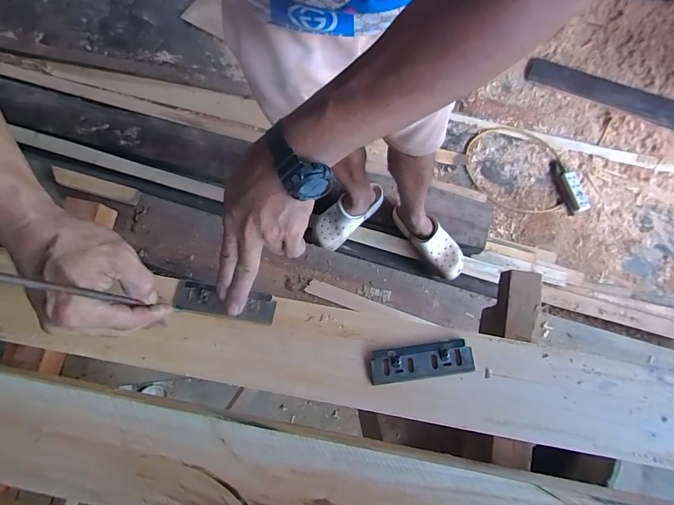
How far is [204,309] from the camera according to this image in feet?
1.316

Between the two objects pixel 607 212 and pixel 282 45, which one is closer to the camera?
pixel 282 45

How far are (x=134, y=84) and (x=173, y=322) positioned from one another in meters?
1.490

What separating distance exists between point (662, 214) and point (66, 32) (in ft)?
8.163

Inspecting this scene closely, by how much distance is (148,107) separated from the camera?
1453 millimetres

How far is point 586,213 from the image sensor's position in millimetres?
1308

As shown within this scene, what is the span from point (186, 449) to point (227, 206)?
0.252 metres

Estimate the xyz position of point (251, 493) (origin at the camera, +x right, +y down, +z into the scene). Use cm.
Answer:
(-8.5, 23.9, 36.2)

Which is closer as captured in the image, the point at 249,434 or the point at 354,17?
the point at 249,434

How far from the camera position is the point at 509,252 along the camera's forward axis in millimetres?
1249

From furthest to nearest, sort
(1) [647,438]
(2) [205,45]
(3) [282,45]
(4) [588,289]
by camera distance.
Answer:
1. (2) [205,45]
2. (4) [588,289]
3. (3) [282,45]
4. (1) [647,438]

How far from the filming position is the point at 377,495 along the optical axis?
0.361 m

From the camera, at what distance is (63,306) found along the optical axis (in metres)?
0.283

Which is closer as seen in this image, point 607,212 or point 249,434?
point 249,434

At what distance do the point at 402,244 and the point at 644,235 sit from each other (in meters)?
0.887

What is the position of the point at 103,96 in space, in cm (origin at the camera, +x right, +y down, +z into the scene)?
(-93.8, -62.8, 146.2)

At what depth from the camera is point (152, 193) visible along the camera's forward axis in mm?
1200

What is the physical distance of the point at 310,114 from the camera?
0.317 m

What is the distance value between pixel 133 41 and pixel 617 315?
210.8cm

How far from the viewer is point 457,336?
395 mm

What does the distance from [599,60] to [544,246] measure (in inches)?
32.46

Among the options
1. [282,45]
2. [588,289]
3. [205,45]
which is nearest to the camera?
[282,45]

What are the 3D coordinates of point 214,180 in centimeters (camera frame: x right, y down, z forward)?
(-40.9, -24.1, 122.0)
